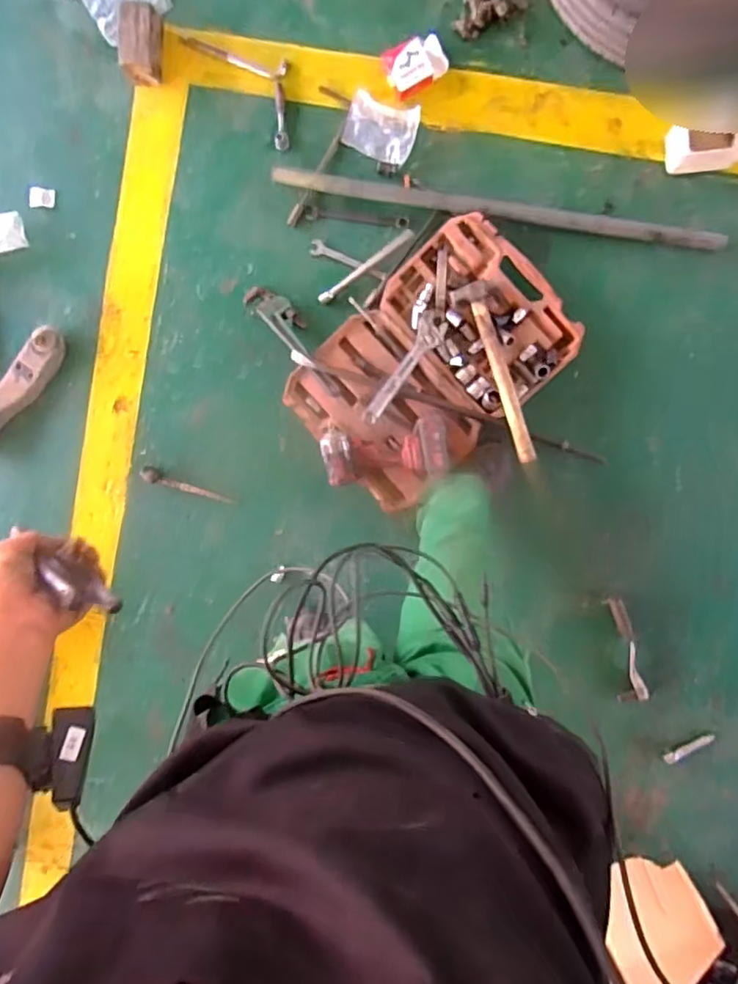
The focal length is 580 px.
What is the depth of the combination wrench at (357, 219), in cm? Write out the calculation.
Opposite edges: (306, 213), (409, 222)
True size across the line of sight ≈ 22.9 cm
Size in pixels = √((409 − 306)² + (222 − 213)²) = 103 px
Depth = focal length × true size ÷ size in pixels = 580 × 22.9 ÷ 103 = 129.0 cm
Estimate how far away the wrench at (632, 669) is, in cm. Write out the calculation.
Opposite edges: (617, 597), (637, 701)
True size across the line of sight ≈ 24.3 cm
Size in pixels = √((637 − 617)² + (701 − 597)²) = 106 px
Depth = focal length × true size ÷ size in pixels = 580 × 24.3 ÷ 106 = 133.0 cm
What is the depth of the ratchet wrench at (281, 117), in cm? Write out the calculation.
Opposite edges: (281, 82), (281, 152)
True size across the line of sight ≈ 15.7 cm
Size in pixels = 152 − 82 = 70 px
Depth = focal length × true size ÷ size in pixels = 580 × 15.7 ÷ 70 = 130.1 cm
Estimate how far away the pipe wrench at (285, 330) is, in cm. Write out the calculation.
Opposite edges: (245, 294), (341, 396)
True size across the line of sight ≈ 30.8 cm
Size in pixels = √((341 − 245)² + (396 − 294)²) = 140 px
Depth = focal length × true size ÷ size in pixels = 580 × 30.8 ÷ 140 = 127.6 cm
